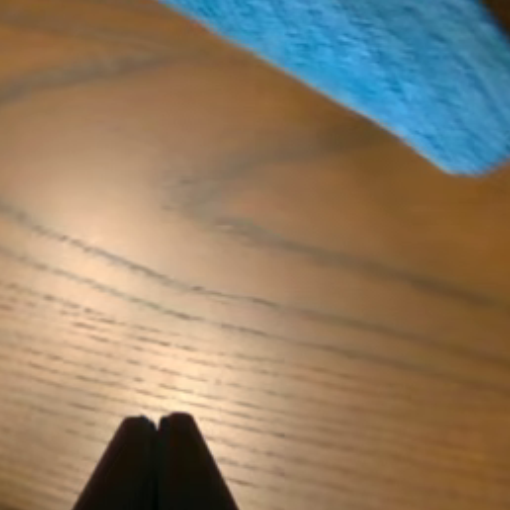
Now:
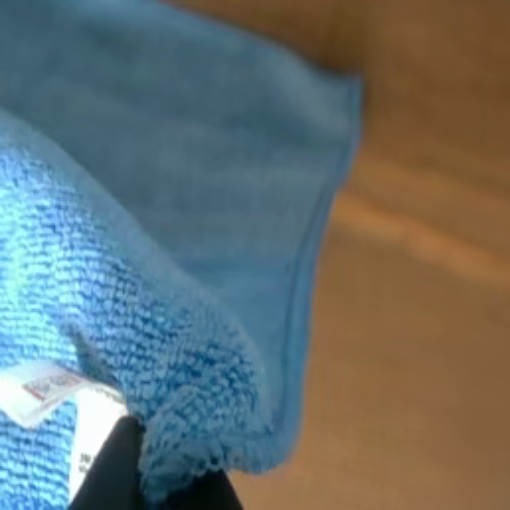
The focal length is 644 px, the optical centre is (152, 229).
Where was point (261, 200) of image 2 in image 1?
out of view
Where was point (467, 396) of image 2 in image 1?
out of view
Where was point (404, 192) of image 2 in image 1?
out of view
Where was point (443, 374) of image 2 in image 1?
out of view
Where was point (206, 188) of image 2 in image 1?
out of view
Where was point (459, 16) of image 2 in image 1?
out of view
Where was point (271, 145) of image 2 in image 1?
out of view
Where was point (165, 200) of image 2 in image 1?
out of view
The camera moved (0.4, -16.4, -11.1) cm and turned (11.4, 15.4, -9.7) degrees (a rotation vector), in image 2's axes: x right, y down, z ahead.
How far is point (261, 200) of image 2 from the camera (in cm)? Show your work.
Same point in image 1: out of view, so can't triangulate
Estimated depth ≈ 31.0 cm
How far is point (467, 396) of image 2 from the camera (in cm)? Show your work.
Same point in image 1: out of view, so can't triangulate
Estimated depth ≈ 31.4 cm
